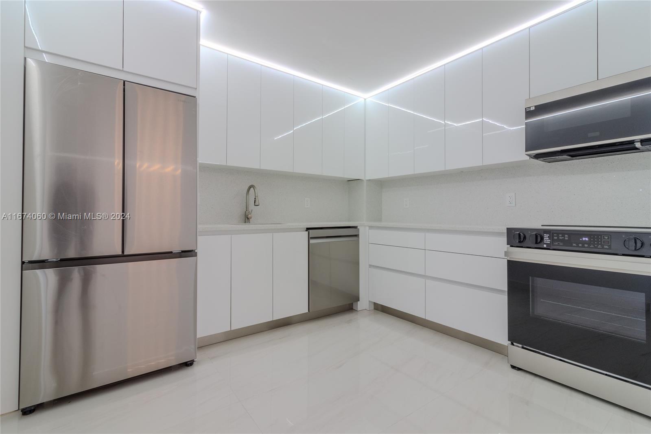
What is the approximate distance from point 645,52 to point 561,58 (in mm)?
416

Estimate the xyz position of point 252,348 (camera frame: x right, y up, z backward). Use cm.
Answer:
(-56, -101, -229)

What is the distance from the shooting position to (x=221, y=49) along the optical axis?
2.60 meters

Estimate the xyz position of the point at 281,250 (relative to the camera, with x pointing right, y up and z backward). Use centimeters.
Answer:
(-39, -30, -267)

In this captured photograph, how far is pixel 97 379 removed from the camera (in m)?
1.67

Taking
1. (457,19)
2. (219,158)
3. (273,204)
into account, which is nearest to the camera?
(457,19)

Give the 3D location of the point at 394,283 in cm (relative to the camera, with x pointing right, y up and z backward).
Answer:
(68, -66, -293)

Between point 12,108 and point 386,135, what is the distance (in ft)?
9.72

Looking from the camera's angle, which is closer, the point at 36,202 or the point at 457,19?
the point at 36,202

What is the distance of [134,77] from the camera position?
182 centimetres

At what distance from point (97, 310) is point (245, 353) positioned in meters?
0.99

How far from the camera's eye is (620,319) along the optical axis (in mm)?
1547

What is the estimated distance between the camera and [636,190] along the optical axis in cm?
194

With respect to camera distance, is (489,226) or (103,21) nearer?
(103,21)

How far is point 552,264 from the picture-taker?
178 centimetres

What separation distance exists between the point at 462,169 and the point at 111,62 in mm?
2739

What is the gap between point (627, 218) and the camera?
198cm

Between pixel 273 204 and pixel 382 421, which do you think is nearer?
pixel 382 421

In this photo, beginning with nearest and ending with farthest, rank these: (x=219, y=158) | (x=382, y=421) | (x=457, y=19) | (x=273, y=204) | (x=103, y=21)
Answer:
(x=382, y=421), (x=103, y=21), (x=457, y=19), (x=219, y=158), (x=273, y=204)

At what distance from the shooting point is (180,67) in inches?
77.9

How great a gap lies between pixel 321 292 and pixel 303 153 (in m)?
1.43

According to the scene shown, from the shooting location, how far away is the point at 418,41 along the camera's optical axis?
246 cm

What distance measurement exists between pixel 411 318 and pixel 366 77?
8.12ft
